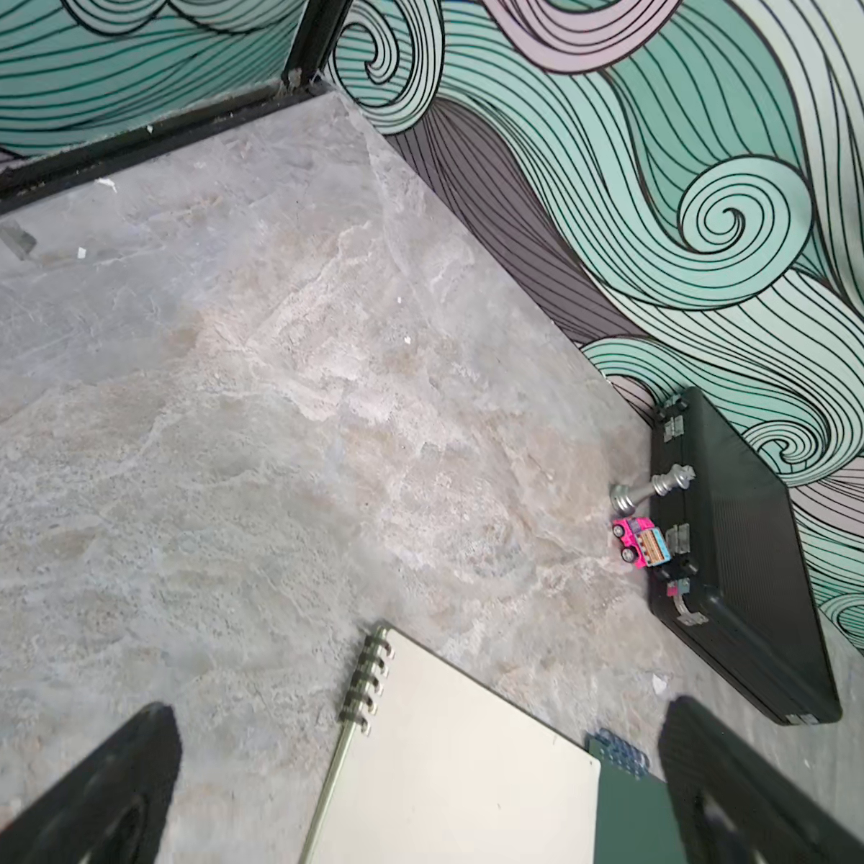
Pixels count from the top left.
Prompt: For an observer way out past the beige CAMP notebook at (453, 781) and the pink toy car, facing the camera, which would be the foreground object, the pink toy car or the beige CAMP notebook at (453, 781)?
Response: the pink toy car

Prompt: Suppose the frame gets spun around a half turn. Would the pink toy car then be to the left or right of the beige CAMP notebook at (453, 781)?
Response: left

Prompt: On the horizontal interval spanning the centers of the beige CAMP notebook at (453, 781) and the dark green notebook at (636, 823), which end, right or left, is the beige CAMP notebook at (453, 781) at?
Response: left

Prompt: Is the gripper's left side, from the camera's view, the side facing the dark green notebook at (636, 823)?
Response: no

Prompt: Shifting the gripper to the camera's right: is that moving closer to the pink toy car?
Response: yes

